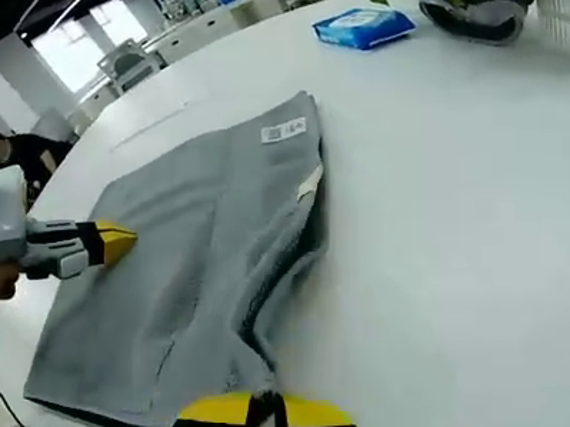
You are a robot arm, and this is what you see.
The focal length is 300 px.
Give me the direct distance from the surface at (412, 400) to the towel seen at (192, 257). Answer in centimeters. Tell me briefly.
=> Straight line: 18.2 centimetres.
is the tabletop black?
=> no, it's white
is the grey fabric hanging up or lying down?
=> lying down on the table
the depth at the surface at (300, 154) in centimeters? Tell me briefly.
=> Roughly 26.4 centimetres.
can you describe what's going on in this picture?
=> a grey piece of fabric with a small white label is lying on a white table, and yellow-tipped grippers are reaching in at the left and bottom edges. a blue and white packet sits farther back on the table. behind that there's a bright room with windows, and someone in dark clothes is partly visible at the left.
